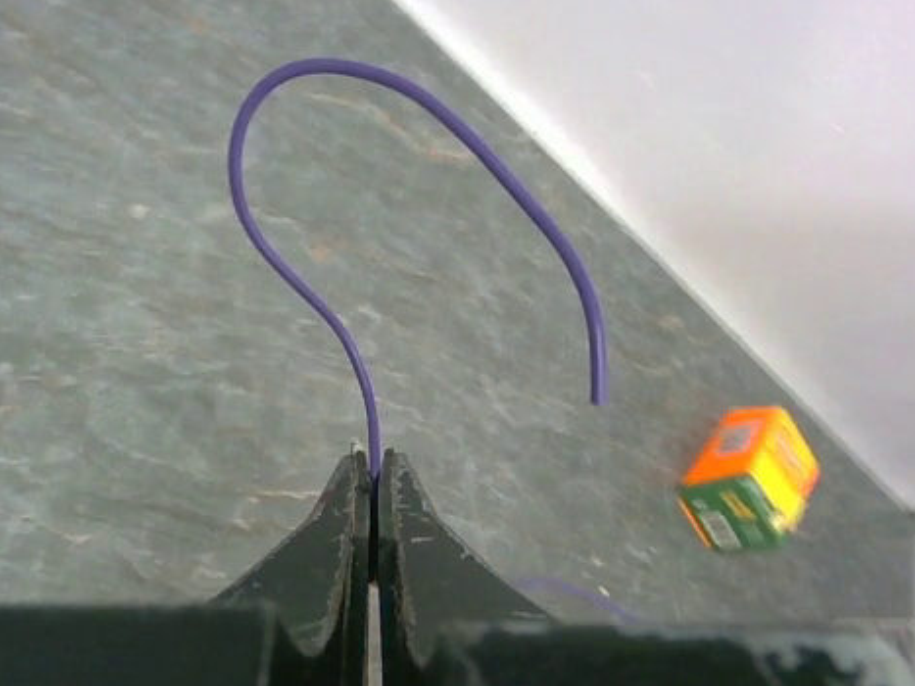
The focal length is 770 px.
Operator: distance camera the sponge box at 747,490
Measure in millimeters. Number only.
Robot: 651
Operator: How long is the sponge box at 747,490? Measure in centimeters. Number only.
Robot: 14.1
